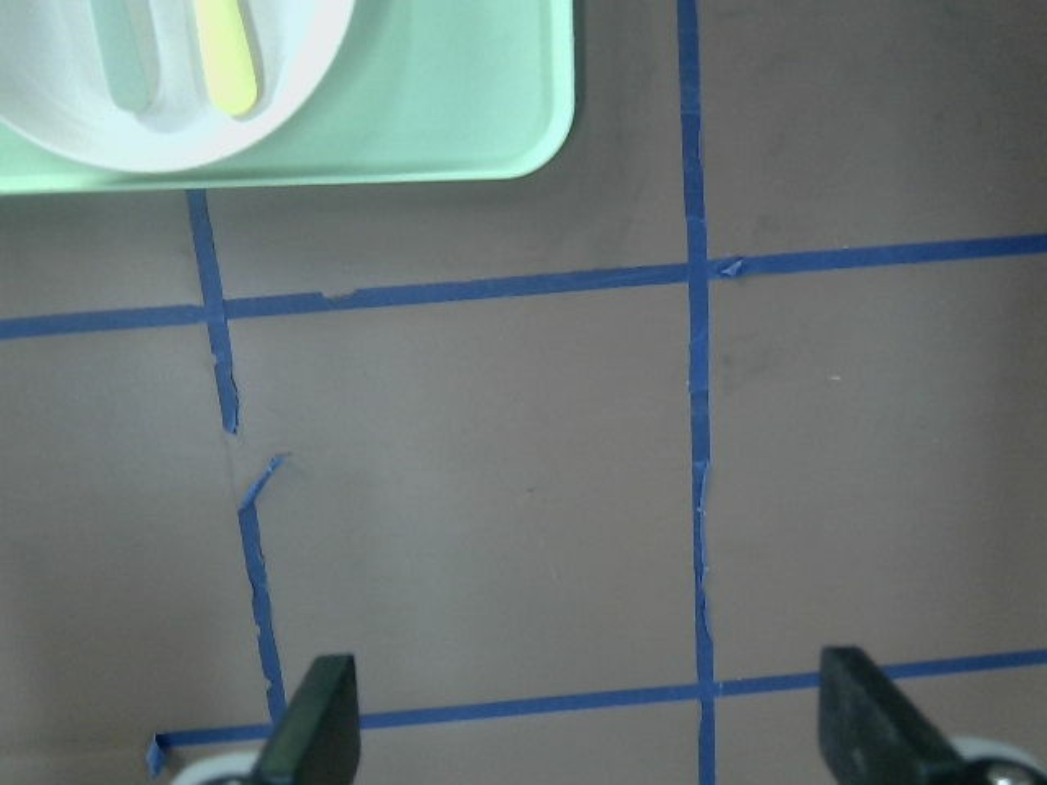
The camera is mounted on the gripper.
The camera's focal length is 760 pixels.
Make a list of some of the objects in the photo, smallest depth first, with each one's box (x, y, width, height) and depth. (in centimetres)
1. pale green plastic utensil: [92, 0, 60, 113]; 34.2 cm
2. white plate: [0, 0, 355, 172]; 34.3 cm
3. yellow plastic utensil: [195, 0, 63, 116]; 34.6 cm
4. light green tray: [0, 0, 574, 193]; 35.6 cm

